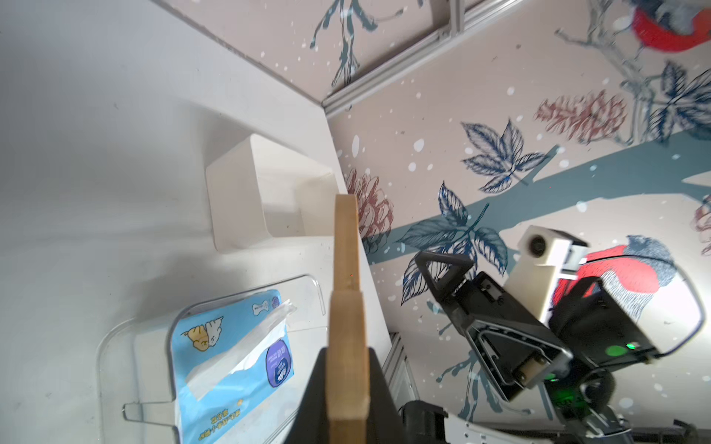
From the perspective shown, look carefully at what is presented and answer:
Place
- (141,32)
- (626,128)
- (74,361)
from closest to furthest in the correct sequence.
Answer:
(74,361) < (141,32) < (626,128)

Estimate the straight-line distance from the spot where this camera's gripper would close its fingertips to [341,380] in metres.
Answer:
0.04

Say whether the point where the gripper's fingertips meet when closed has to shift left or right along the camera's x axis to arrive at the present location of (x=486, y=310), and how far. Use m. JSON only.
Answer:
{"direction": "right", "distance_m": 0.153}

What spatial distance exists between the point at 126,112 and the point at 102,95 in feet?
0.07

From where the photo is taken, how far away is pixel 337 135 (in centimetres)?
85.1

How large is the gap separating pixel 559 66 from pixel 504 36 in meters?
0.15

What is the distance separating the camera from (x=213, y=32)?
47.0cm

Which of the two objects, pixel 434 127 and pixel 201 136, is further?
pixel 434 127

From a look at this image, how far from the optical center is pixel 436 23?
67.5 cm

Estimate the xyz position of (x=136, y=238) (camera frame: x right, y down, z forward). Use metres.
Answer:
(-0.218, 0.020, 0.254)

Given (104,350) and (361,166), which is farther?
(361,166)

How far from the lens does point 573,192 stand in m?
0.60

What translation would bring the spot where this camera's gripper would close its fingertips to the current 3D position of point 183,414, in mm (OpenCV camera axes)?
(-132, 95, 100)

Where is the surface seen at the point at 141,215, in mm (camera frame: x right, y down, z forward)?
(-222, -2, 264)

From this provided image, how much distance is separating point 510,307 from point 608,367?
11.1cm

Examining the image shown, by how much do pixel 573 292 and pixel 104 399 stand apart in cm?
46.8

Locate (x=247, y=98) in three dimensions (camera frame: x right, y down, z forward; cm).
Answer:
(-19.6, -20.9, 47.3)

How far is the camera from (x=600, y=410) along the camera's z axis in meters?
0.27

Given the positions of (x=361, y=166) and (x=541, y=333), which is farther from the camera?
(x=361, y=166)

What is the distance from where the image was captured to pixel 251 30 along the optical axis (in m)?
0.51

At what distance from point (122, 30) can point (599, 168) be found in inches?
35.43

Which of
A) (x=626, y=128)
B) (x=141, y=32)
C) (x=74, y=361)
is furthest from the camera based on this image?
(x=626, y=128)

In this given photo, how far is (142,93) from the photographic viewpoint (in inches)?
11.87

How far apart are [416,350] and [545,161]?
24.35 inches

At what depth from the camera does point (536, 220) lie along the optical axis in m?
0.64

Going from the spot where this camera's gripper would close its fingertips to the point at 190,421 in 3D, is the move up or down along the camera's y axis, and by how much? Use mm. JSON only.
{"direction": "down", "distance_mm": 102}

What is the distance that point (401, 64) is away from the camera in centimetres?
72.2
